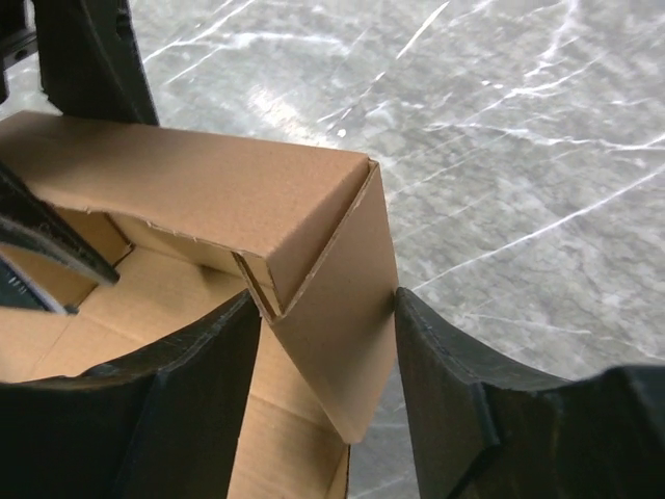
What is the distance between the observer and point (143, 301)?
22.0 centimetres

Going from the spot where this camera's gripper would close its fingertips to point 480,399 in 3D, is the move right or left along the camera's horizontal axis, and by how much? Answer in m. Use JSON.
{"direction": "right", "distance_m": 0.024}

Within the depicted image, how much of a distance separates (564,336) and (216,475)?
11.37 inches

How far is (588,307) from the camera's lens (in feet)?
1.002

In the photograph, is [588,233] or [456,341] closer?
[456,341]

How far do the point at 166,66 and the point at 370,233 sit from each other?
33.3 cm

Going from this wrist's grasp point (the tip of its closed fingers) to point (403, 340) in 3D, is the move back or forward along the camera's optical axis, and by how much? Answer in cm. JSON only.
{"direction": "back", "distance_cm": 2.8}

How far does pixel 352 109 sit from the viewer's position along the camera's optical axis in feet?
1.108

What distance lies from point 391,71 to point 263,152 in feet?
0.845

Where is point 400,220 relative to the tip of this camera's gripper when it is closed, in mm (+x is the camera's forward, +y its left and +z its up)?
(178, -53, 39)

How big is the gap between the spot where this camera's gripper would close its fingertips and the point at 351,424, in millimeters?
49

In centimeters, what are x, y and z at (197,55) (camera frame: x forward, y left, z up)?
(35.8, 12.6, 16.9)

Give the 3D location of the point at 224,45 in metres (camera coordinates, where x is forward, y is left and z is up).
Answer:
(0.356, 0.101, 0.177)

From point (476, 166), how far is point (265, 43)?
0.208 metres

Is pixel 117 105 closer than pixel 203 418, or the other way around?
pixel 203 418

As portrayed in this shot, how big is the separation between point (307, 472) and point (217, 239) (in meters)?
0.113

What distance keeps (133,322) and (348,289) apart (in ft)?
0.495

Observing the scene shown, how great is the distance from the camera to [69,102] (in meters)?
0.165

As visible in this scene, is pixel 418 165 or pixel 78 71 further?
pixel 418 165

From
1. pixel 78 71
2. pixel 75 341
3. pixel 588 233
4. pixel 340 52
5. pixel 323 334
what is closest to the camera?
pixel 323 334

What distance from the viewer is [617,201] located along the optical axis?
1.010 ft

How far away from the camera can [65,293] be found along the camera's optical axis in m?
0.217

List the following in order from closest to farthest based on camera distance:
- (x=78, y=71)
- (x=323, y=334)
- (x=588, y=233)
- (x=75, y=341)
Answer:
1. (x=323, y=334)
2. (x=78, y=71)
3. (x=75, y=341)
4. (x=588, y=233)

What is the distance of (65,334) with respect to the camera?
21.7 centimetres

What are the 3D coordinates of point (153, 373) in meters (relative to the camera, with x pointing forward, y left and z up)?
(0.071, 0.033, -0.022)

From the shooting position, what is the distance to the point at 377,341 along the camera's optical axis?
15.1 centimetres

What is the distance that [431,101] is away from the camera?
33.0 centimetres
